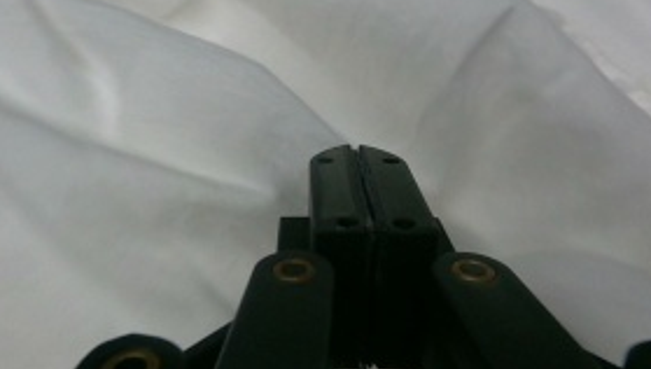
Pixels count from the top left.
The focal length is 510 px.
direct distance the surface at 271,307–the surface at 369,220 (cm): 2.7
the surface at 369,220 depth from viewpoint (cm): 9.0
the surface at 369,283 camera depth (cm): 8.8
